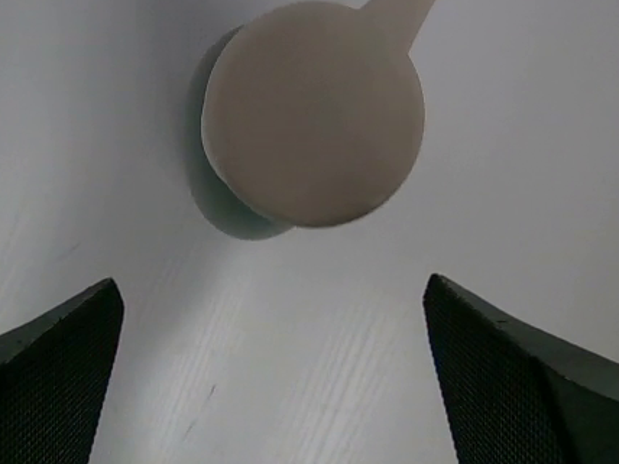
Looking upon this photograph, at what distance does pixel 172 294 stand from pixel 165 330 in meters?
0.022

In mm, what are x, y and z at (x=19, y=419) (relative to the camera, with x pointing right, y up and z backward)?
(-49, -32, -92)

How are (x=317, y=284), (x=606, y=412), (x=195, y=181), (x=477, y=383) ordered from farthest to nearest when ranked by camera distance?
1. (x=317, y=284)
2. (x=195, y=181)
3. (x=477, y=383)
4. (x=606, y=412)

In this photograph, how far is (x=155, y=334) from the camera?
1.065 ft

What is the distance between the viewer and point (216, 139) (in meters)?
0.119

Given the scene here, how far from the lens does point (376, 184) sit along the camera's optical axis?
0.125 meters

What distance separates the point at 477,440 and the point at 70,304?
3.62 inches

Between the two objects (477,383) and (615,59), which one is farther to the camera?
(615,59)

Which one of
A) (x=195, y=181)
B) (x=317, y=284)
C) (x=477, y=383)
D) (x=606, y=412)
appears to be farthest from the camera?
(x=317, y=284)

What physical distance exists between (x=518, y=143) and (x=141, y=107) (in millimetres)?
228

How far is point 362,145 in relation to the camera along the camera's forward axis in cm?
12.2

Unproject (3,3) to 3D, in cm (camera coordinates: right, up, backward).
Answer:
(-16.2, 12.1, -28.6)

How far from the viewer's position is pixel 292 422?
0.348 metres

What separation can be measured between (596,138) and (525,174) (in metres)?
0.053

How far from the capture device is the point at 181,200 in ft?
1.043

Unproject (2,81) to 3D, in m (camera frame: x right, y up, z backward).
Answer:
(-0.165, 0.081, -0.291)

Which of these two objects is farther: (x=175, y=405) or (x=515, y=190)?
(x=515, y=190)

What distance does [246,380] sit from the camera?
0.339 metres

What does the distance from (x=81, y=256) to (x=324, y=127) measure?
0.768 feet

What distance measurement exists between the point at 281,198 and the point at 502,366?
54mm

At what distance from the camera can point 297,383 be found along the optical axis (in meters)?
0.346

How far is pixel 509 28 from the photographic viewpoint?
345 millimetres

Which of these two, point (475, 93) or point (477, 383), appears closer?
point (477, 383)
